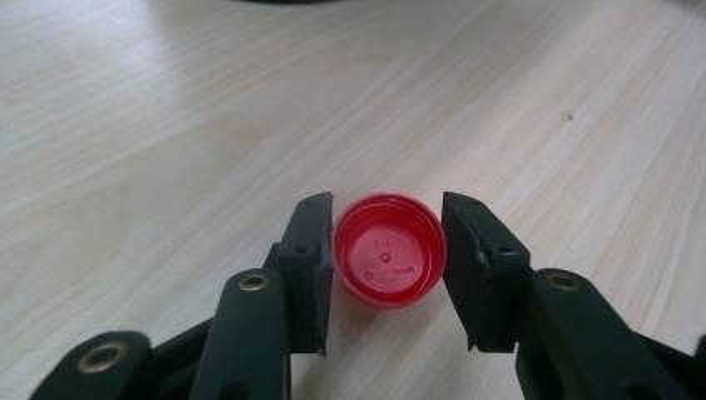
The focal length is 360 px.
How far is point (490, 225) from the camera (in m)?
0.08
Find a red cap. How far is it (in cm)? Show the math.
Location: (388, 232)
Edge pixels: (389, 194), (389, 307)
Size in the image = 307 − 194 = 113 px
Physical size ≈ 2.8 cm
Distance from the camera = focal length × physical size ÷ size in the image = 360 × 2.8 ÷ 113 = 8.9 cm
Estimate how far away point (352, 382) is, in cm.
10.9
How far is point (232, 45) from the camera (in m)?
0.18
